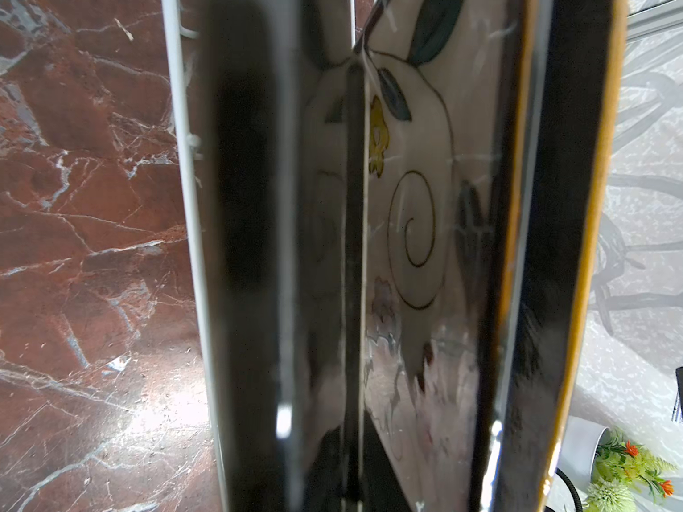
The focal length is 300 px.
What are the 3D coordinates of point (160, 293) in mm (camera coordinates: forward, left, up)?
(213, 132, -26)

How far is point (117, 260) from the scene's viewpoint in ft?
0.640

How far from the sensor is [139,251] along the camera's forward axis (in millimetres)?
202

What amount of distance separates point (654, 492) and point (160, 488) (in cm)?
81.6

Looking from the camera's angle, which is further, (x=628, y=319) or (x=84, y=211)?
(x=628, y=319)

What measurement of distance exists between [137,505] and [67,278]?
6.75 inches

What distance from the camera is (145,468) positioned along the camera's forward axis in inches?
8.81

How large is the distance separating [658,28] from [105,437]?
0.914m

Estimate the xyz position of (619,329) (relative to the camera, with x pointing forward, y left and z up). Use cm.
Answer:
(62.4, -55.7, -13.8)

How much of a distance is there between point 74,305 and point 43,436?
0.081 meters

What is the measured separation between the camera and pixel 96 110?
178 mm

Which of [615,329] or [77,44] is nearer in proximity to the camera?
[77,44]

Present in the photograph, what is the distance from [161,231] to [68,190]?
54 mm

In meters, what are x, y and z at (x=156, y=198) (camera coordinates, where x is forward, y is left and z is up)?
(0.204, 0.128, 0.038)

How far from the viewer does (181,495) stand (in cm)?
24.3

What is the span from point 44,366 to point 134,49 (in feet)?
0.639

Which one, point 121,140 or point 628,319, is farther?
point 628,319

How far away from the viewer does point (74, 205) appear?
178 mm

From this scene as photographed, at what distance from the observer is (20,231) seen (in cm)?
16.6

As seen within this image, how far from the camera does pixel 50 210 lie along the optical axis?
0.564 ft

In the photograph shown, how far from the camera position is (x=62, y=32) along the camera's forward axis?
0.165 m
